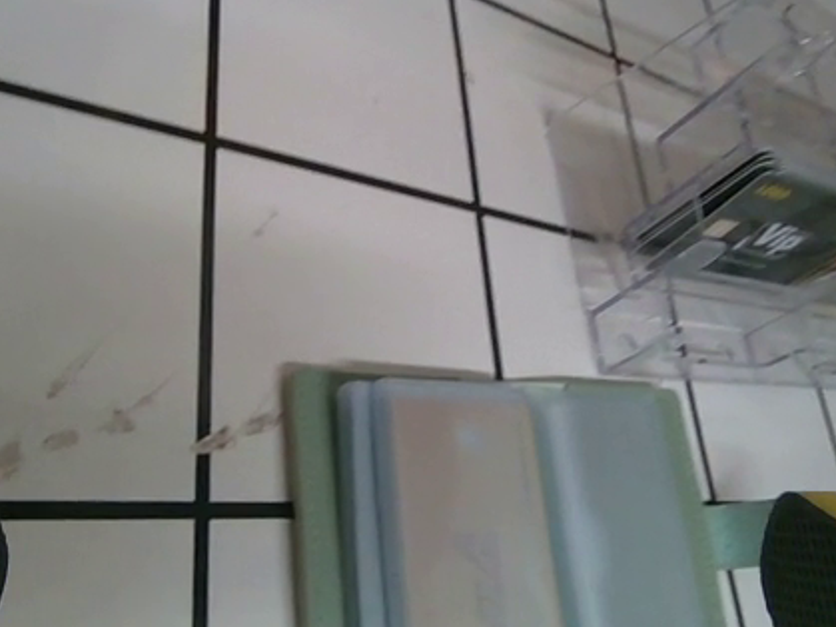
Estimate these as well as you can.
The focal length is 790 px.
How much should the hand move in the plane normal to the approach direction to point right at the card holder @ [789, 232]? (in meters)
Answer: Right by 0.145 m, then down by 0.049 m.
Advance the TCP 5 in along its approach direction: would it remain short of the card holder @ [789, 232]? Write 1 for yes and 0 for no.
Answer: 1
